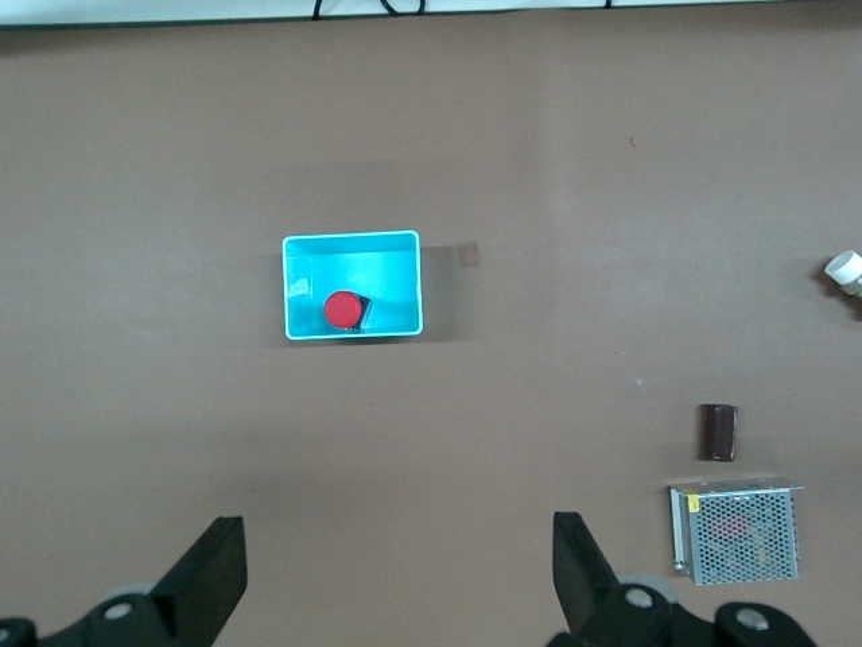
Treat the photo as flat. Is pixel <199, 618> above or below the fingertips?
Below.
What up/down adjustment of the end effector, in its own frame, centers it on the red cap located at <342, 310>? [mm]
Up: 49 millimetres.
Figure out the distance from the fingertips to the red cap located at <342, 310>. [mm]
Approximately 384 millimetres.
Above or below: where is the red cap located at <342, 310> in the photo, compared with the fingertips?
Above.
